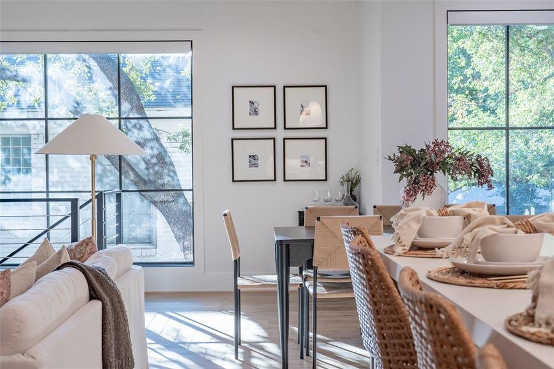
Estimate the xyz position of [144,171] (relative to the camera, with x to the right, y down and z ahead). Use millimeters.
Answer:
(-1399, -133, 5859)

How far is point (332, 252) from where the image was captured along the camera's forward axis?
3.33 m

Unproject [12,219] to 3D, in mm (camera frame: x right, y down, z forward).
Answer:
(-2733, 365, 5750)

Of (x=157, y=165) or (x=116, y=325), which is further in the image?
(x=157, y=165)

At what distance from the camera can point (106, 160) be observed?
5.84 meters

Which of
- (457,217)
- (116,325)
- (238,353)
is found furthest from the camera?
(238,353)

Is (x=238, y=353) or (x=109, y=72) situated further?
(x=109, y=72)

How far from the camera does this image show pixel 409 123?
15.7 feet

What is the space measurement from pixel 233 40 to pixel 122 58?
3.90 feet

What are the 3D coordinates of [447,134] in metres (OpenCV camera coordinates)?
(1.51, -0.44, 4.90)

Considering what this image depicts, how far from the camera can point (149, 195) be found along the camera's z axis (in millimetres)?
5844

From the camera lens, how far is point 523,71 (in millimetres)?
5078

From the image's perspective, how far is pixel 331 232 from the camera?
10.8 ft

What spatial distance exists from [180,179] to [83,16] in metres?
1.95

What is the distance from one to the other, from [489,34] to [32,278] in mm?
4433

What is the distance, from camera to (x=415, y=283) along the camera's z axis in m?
1.07

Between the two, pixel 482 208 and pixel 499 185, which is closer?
pixel 482 208

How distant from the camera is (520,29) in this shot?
5055 mm

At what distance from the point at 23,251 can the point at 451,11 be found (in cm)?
486

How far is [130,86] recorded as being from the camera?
584cm

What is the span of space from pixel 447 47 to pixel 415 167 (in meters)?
1.90

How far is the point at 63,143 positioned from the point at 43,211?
2.53 metres

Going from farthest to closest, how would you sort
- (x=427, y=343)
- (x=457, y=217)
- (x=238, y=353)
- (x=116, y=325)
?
(x=238, y=353)
(x=116, y=325)
(x=457, y=217)
(x=427, y=343)
